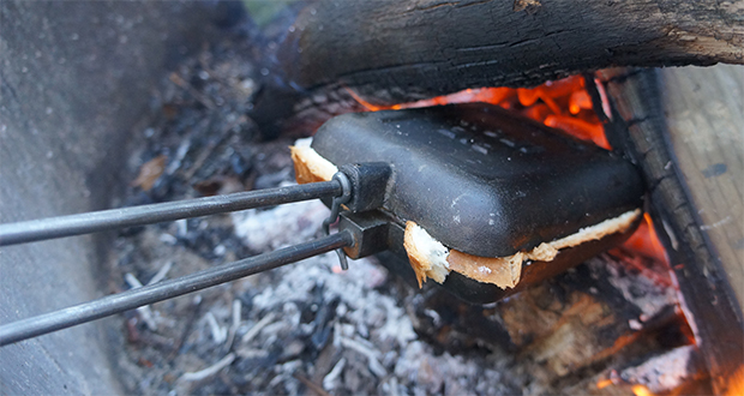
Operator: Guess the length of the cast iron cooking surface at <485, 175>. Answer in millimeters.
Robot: 140 millimeters
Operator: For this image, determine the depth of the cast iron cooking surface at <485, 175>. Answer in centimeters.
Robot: 20.3 centimeters
